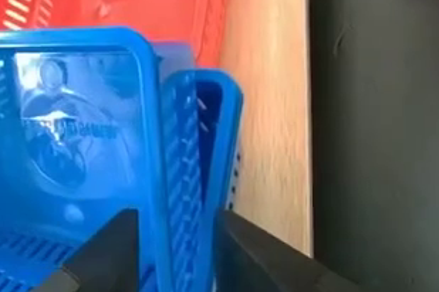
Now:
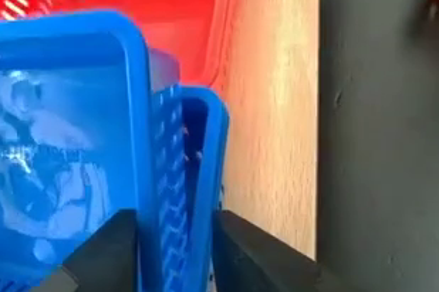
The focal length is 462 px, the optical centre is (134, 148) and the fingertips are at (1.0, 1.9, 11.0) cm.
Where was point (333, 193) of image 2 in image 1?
[334, 127]
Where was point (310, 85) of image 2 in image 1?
[300, 36]
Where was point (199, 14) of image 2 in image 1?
out of view
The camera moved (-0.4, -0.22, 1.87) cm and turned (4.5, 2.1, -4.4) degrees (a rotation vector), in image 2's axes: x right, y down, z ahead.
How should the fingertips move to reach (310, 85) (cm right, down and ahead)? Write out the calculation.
Same point in image 1: (300, 36)
Lens distortion: small
Corrected for the turn = (300, 36) rotated by (-4.5, -2.1, 4.4) degrees = (285, 87)
Parallax in x = 285 - 310 = -25 px
Pixels from centre = 285 - 134 = 151 px
Depth = (focal length * move right - pixels from centre * move ahead) / parallax = (462 * (-0.4) - 151 * 1.87) / (-25) = (-184.8 - 282.37) / (-25) = -467.17 / (-25) = 18.7 cm
Right of the camera = (x - centre x) * depth / focal length = (310 - 134) * 18.7 / 462 = 7.1 cm
Down from the camera = (y - centre y) * depth / focal length = (85 - 148) * 18.7 / 462 = -2.5 cm
Offset = (right, down, depth) - fingertips = (7.1, -2.5, 18.7) - (1.0, 1.9, 11.0) = (6.1, -4.4, 7.7) cm
Is that point where the fingertips would close? no
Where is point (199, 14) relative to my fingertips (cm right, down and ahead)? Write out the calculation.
Same point in image 1: out of view, so can't triangulate
Depth by eye ≈ 23.8 cm
Right of the camera = (x - centre x) * depth / focal length = (199 - 134) * 23.8 / 462 = 3.3 cm
Down from the camera = (y - centre y) * depth / focal length = (14 - 148) * 23.8 / 462 = -6.9 cm
Offset = (right, down, depth) - fingertips = (3.3, -6.9, 23.8) - (1.0, 1.9, 11.0) = (2.3, -8.8, 12.8) cm
Is that point where the fingertips would close? no
